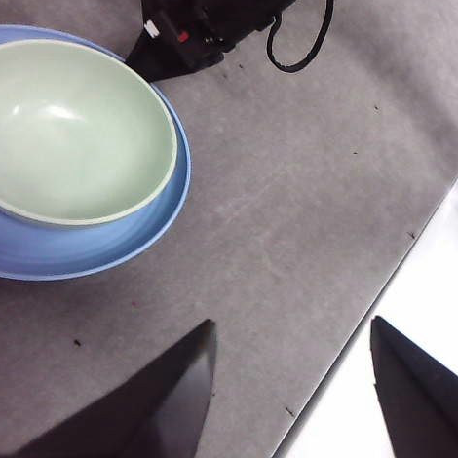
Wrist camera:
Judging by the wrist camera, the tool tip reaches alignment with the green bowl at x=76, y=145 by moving up.
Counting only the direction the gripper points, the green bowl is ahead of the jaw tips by 20.4 cm.
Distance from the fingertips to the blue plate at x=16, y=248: 21.0 cm.
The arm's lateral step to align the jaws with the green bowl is 15.3 cm to the left.
